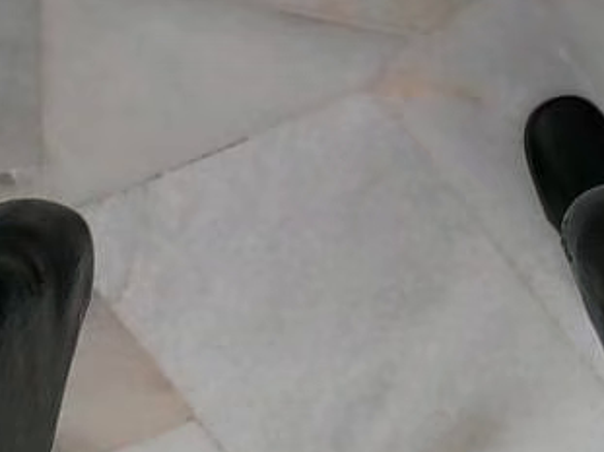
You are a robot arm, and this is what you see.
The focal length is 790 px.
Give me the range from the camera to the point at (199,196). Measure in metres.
It's 0.69m away.
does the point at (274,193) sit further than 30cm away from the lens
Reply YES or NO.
YES.
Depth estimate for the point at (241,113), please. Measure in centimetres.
Around 67cm.
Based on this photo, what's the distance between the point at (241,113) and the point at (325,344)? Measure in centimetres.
Estimated: 21cm.
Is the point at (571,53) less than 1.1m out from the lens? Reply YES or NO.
YES.
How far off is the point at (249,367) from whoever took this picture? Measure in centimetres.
About 71cm.
